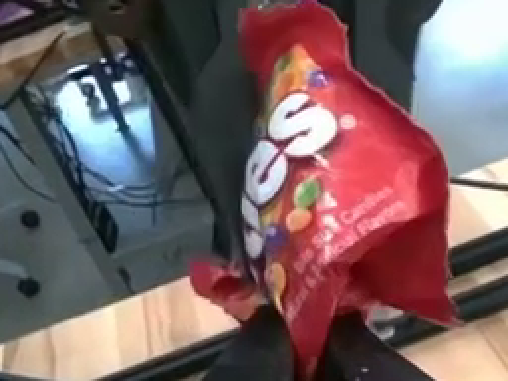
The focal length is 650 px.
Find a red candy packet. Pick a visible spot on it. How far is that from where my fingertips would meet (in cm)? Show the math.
Where the fingertips would meet: at (317, 344), depth ≈ 10.9 cm
Red candy packet: at (344, 201), depth ≈ 9.2 cm
Forward = object depth − fingertip depth = 9.2 − 10.9 = -1.7 cm
Right of the fingertips ≈ 0.2 cm
Down from the fingertips ≈ -2.3 cm
Distance = √(forward² + right² + down²) = √((-1.7)² + 0.2² + (-2.3)²) = 2.9 cm
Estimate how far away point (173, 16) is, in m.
0.113
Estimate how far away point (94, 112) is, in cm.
259.5
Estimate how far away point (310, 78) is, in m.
0.103
